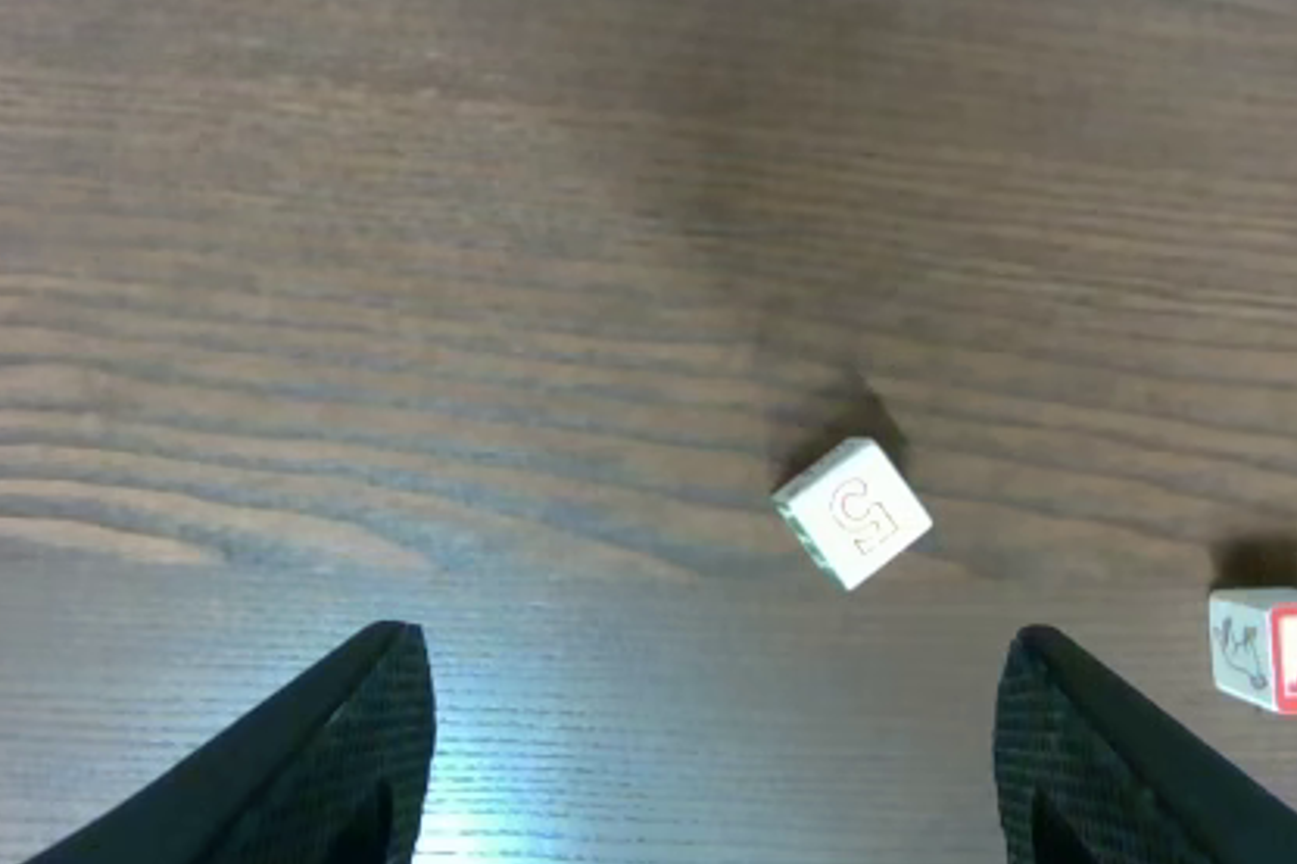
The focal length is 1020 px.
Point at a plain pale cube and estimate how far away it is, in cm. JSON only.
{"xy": [852, 513], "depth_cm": 27.9}
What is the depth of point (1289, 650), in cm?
28.8
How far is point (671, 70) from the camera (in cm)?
32.0
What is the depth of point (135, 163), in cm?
29.9
